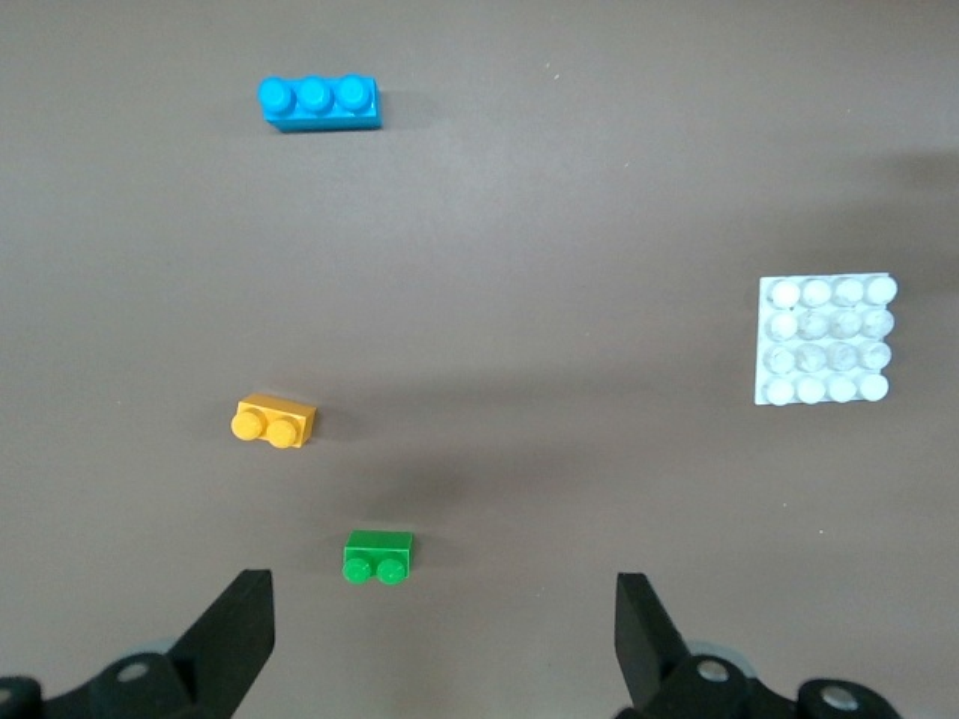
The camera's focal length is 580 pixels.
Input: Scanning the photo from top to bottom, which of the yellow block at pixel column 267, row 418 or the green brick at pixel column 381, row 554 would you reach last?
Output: The green brick
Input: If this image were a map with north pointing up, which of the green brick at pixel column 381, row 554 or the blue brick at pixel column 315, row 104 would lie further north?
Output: The blue brick
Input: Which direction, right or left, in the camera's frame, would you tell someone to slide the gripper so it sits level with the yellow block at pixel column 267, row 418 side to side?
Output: Left
